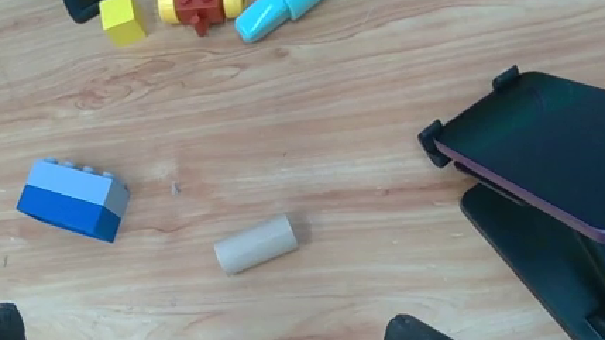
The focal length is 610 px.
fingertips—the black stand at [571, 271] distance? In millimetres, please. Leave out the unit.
283
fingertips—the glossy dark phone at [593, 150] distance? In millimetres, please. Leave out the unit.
222
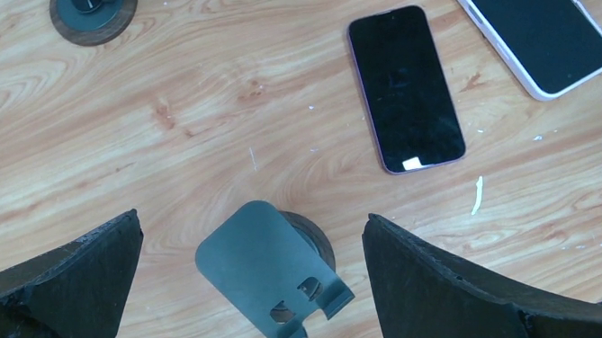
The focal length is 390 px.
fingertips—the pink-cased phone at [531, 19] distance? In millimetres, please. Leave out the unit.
337
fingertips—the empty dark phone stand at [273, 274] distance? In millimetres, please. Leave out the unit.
133
